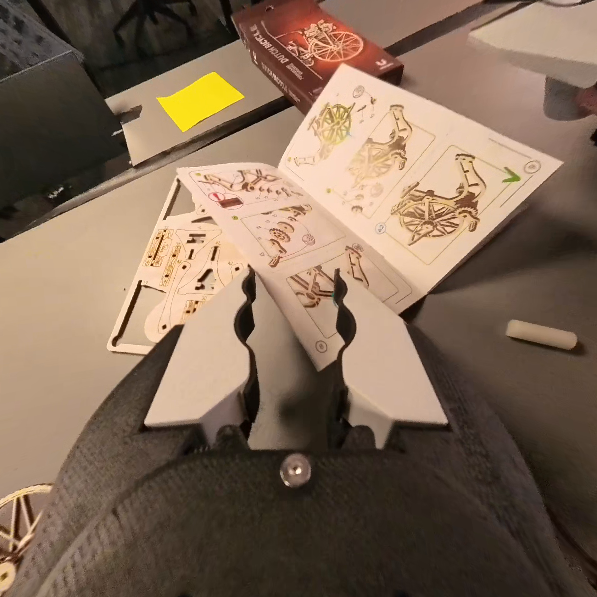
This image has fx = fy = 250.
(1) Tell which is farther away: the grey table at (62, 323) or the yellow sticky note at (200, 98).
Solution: the yellow sticky note
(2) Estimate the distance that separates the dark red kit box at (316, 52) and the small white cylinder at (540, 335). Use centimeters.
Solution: 31 centimetres
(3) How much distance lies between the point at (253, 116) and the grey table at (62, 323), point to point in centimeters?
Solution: 26 centimetres
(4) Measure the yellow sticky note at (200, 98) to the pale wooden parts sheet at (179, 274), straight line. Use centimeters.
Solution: 23 centimetres
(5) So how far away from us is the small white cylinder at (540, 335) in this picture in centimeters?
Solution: 13 centimetres
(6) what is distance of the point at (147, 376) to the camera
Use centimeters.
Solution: 7 centimetres
